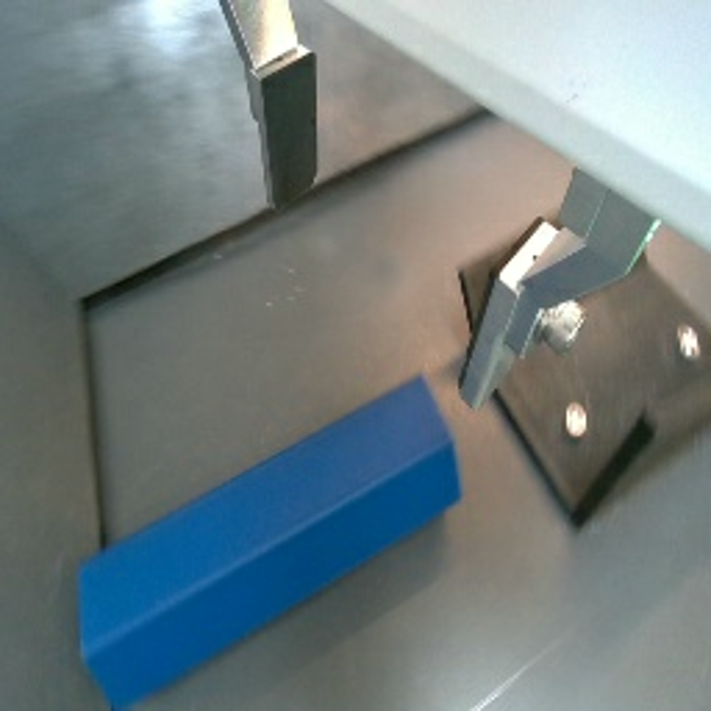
depth reading for point x=584, y=490 - 0.202 metres
depth order point x=423, y=579 vs point x=523, y=320 - farther - Point x=423, y=579
z offset point x=526, y=201 from point x=359, y=620 - 0.109 metres
d(point x=87, y=462, point x=651, y=506) - 0.279 metres
viewer distance to point x=651, y=506 - 0.203 metres
point x=87, y=462 distance to camera - 0.223 metres
3D dist point x=423, y=579 to point x=526, y=201 - 0.208 metres
